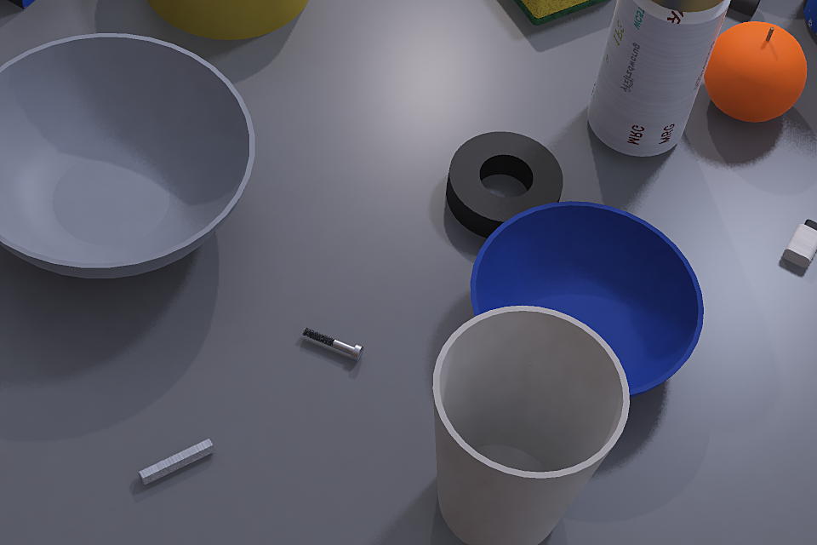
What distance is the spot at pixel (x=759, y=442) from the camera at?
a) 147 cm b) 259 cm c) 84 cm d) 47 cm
c
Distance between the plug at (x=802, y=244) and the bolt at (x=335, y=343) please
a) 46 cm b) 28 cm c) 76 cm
b
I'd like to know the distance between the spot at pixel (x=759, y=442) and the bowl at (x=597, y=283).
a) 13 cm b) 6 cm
a
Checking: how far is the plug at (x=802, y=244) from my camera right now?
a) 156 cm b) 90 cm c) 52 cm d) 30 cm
b
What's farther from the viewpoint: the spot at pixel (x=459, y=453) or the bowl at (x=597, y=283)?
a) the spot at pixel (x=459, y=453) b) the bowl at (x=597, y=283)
b
